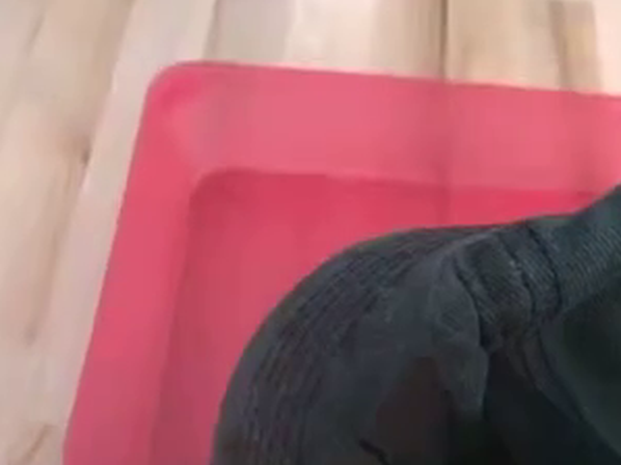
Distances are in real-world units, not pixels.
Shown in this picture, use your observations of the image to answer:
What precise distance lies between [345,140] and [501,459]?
273mm

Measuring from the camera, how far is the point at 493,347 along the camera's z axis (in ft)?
0.338

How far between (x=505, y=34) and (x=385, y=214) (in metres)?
0.150

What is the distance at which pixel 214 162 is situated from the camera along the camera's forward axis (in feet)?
1.161

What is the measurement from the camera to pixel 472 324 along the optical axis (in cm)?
10.3

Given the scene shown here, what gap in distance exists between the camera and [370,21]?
0.410 metres

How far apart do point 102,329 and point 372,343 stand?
0.163m

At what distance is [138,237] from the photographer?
29.0 centimetres

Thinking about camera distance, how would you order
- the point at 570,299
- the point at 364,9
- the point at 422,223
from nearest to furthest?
the point at 570,299, the point at 422,223, the point at 364,9

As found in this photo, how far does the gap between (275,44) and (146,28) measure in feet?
0.242

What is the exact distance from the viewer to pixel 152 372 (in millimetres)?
303

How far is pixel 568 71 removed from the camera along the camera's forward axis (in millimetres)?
392

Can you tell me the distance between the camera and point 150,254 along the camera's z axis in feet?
1.022

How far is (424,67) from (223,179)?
0.137 meters

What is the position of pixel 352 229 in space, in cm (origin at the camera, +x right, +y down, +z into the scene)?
(2.2, -0.1, 34.4)

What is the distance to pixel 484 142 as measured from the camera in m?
0.325

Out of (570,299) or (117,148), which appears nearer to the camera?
(570,299)

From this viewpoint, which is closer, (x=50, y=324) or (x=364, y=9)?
(x=50, y=324)

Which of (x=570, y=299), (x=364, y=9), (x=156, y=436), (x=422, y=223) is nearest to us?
(x=570, y=299)

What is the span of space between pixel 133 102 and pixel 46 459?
0.187m

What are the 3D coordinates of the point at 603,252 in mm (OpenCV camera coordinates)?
(48, 3, 105)

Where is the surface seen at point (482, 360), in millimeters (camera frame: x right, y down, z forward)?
(26, 19, 99)
